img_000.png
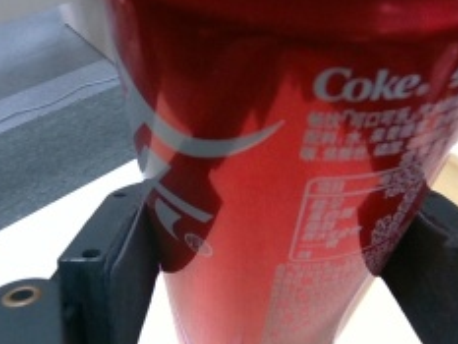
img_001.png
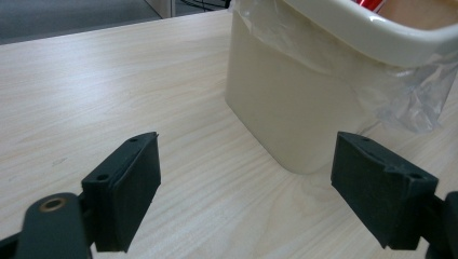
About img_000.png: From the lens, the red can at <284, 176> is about 0.053m away.
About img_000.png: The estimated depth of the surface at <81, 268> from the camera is 0.068m.
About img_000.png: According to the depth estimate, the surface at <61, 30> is 2.053m from the camera.
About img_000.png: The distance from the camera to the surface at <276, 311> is 0.077m.
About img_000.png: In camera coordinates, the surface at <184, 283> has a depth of 0.084m.
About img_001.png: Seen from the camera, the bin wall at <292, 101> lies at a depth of 0.184m.
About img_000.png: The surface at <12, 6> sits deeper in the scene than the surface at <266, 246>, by 1.329m.
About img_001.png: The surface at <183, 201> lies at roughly 0.194m from the camera.
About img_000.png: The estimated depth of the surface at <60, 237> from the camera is 0.403m.
